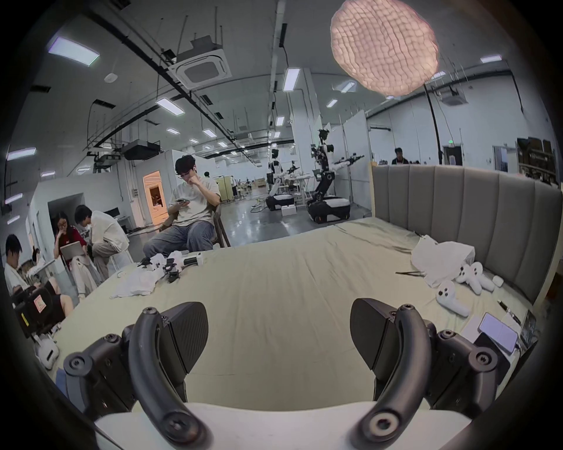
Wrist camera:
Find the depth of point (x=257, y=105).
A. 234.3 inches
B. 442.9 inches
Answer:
A
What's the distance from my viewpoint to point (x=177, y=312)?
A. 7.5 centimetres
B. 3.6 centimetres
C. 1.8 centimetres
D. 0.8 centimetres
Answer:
A
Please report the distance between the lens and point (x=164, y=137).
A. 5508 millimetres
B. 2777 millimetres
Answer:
A
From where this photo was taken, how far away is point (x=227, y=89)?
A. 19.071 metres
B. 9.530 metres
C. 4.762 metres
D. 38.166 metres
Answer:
C
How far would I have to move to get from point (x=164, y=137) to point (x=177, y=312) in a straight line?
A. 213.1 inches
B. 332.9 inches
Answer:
B
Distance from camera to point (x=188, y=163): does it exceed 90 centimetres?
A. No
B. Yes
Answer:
B
